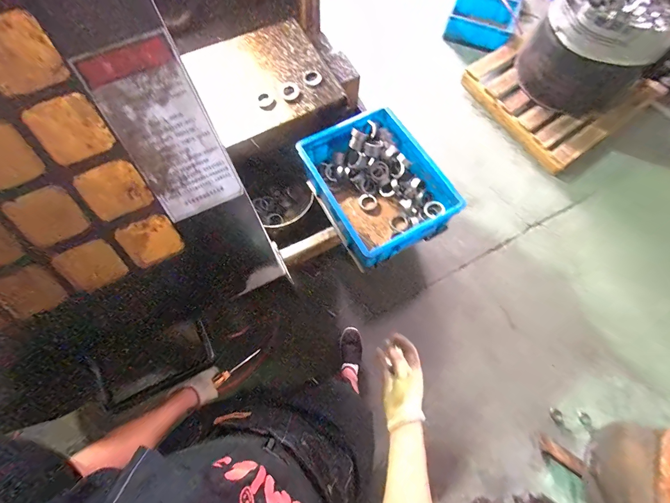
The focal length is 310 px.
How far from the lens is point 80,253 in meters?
0.35

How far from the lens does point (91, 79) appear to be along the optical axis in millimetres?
287

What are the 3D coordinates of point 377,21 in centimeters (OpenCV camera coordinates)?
(23.7, -128.6, 172.8)

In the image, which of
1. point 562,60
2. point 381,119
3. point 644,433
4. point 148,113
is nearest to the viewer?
point 148,113

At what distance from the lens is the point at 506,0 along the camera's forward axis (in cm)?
188.0

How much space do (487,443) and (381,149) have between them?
126.8cm

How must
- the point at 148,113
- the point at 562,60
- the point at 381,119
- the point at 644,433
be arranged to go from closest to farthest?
the point at 148,113, the point at 381,119, the point at 644,433, the point at 562,60

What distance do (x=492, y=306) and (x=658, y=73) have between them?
177.7 cm

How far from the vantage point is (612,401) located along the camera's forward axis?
1436 mm

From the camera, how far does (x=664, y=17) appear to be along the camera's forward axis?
1380 millimetres

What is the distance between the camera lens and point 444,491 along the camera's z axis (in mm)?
1251

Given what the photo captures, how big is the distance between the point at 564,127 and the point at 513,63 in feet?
1.53

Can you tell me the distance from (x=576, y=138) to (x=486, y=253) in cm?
75.8

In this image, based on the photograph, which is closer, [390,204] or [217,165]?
[217,165]

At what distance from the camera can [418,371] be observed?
54.5 cm

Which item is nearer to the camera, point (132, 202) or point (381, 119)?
point (132, 202)

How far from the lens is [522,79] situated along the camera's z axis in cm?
174.4

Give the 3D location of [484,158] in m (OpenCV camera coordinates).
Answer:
(0.732, -0.454, 1.519)

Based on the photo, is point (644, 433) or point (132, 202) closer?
point (132, 202)

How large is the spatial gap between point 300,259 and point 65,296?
492 millimetres

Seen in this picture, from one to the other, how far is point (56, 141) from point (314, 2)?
2.995 ft

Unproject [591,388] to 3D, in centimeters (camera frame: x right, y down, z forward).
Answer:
(126.1, 67.3, 152.3)

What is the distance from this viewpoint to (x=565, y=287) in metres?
1.35
